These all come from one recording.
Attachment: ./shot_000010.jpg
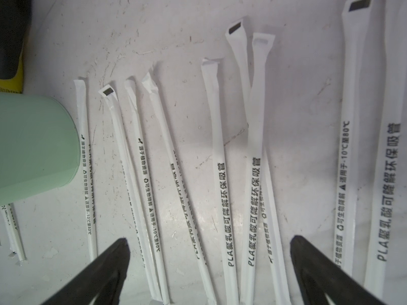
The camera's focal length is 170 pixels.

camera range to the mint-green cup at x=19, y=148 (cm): 15.3
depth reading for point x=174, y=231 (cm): 17.8
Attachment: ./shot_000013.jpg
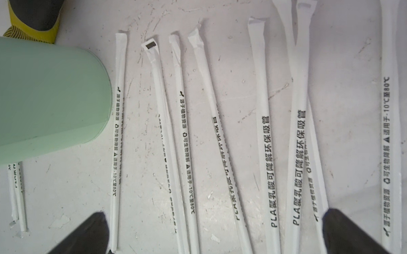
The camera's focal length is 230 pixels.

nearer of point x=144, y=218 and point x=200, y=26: point x=200, y=26
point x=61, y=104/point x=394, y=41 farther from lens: point x=61, y=104
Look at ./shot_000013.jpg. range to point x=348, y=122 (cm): 17.6
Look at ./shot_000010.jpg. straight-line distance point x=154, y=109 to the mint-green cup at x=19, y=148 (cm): 12.0
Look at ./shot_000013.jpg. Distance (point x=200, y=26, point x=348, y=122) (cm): 14.8
